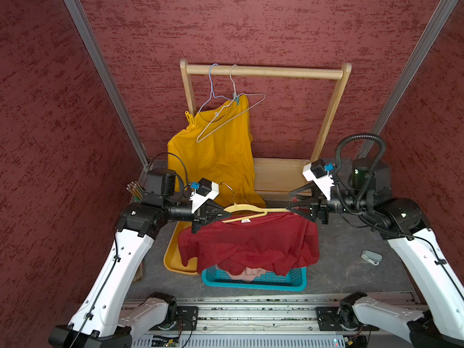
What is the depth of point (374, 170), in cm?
43.5
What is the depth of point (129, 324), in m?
0.478
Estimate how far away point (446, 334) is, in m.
0.392
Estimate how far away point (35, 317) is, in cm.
60.7
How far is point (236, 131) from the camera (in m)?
0.973
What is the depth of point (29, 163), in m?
0.587
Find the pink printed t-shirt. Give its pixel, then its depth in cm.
(249, 274), 80.8 cm
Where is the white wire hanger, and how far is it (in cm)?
(244, 110), 91.4 cm
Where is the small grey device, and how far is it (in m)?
(367, 256), 0.878 m
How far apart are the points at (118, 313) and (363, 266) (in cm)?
85.3
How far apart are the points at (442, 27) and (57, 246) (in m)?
1.430
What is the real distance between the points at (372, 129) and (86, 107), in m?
1.227
